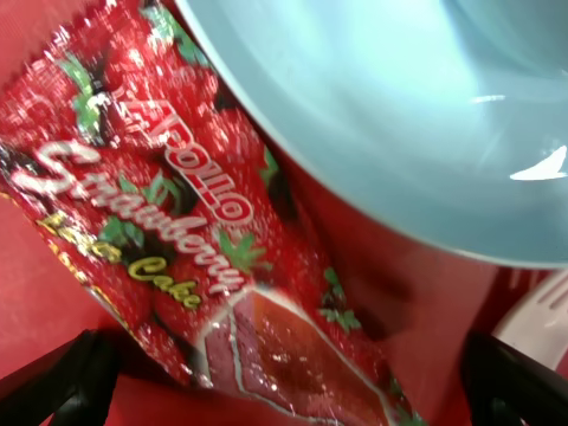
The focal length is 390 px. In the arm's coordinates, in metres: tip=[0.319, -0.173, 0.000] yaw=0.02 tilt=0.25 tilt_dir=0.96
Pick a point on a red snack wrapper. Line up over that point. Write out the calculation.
Red snack wrapper: at (115, 142)
Going straight down, the gripper lands at: (283, 343)
Error right in the image ≈ -0.035 m
Error up in the image ≈ 0.051 m
Image right, in the arm's axes = (cos(yaw), sin(yaw)) = (cos(0.02), sin(0.02)) = (1.000, 0.020)
Image up, in the arm's axes = (-sin(yaw), cos(yaw)) = (-0.020, 1.000)
Move = error right × image right + error up × image up = -0.035 × (1.000, 0.020) + 0.051 × (-0.020, 1.000) = (-0.036, 0.050) m
Target = tip + move = (0.319, -0.173) + (-0.036, 0.050) = (0.283, -0.123) m
Distance to move = √((-0.036)² + 0.050²) = 0.062 m
Lined up before the move (within 0.02 m)? 0.062 ≥ 0.02, so no
